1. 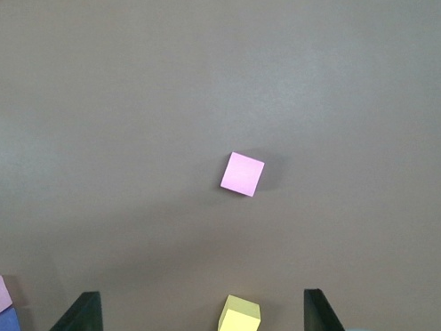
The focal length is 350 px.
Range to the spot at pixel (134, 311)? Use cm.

67.9 centimetres.

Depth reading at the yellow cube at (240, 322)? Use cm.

61.1 centimetres.

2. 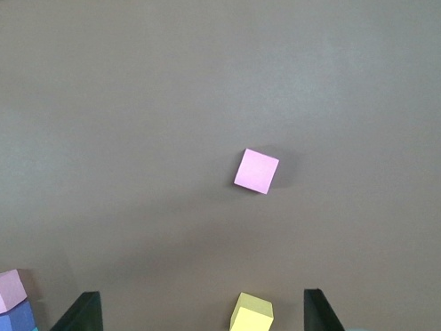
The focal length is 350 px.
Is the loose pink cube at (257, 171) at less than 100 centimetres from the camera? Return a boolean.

True

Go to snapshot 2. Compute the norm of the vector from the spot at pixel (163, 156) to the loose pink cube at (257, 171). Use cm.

18.4 centimetres.

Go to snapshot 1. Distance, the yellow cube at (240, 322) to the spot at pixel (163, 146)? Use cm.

35.0 centimetres.

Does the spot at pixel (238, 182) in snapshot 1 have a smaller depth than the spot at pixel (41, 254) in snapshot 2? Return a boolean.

True

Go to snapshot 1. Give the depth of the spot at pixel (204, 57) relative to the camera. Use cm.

63.6 centimetres.

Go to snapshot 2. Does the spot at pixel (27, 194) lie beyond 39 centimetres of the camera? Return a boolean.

True

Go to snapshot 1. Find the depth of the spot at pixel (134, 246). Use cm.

66.9 centimetres.

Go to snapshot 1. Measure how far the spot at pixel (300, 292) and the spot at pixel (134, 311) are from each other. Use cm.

32.9 centimetres.

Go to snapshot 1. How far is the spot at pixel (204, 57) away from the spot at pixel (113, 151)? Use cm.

24.6 centimetres.

